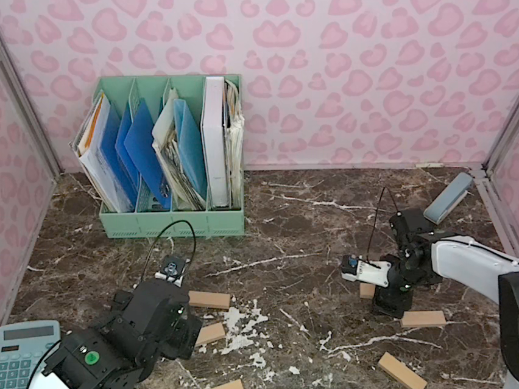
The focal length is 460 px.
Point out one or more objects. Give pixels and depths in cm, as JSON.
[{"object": "white folder in organizer", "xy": [214, 137], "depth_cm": 96.1}, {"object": "blue folders in organizer", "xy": [133, 154], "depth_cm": 100.8}, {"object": "green file organizer", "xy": [157, 156], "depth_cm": 97.2}]
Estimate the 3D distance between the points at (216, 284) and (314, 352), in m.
0.26
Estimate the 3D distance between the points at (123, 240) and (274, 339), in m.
0.43
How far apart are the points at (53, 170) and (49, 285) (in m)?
0.37
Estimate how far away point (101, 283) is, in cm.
101.9
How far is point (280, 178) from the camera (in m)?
1.22
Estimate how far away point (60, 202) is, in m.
1.18
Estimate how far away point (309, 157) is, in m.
1.25
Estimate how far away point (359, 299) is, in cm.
98.5
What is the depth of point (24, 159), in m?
1.13
